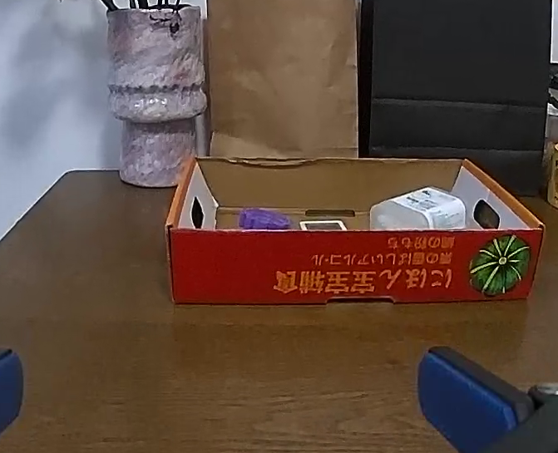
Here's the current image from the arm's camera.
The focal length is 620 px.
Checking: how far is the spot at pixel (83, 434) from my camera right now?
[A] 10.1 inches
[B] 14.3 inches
[B]
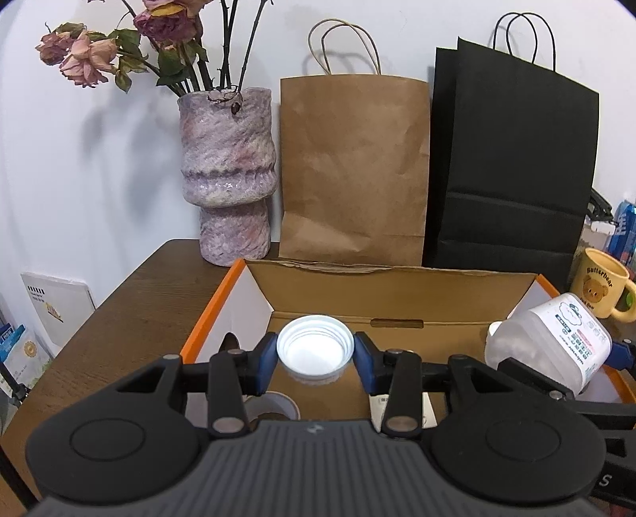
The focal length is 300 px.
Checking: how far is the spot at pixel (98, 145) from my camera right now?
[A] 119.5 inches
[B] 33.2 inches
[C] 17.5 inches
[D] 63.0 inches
[C]
